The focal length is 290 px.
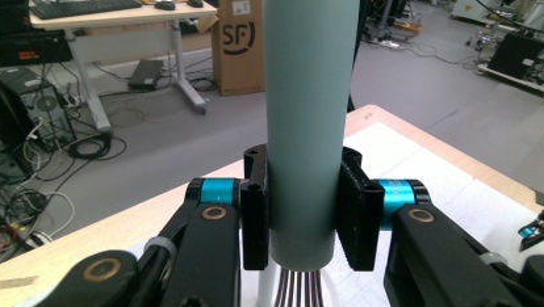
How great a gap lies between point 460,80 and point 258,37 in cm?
219.9

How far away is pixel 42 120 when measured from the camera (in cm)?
136.0

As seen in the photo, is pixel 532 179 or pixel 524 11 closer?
pixel 532 179

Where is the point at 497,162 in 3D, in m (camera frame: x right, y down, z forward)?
(1.482, 0.056, 1.856)

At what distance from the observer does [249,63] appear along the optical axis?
2039 mm

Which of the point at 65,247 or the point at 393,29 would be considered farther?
the point at 393,29

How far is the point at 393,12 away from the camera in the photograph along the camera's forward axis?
13.379 feet

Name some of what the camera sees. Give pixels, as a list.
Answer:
- handle [309, 129]

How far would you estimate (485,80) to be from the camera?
2922 mm

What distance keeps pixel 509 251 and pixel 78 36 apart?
6.911 feet

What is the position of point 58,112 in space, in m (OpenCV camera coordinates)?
(-1.052, -0.204, 1.397)

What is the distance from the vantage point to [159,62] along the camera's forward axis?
2.368m

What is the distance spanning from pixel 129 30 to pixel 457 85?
2876 mm

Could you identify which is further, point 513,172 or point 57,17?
point 513,172

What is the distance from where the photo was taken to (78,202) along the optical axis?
125.7 cm

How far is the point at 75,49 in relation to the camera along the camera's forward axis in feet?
5.363

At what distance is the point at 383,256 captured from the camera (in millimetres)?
453

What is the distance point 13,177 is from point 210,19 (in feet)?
4.389
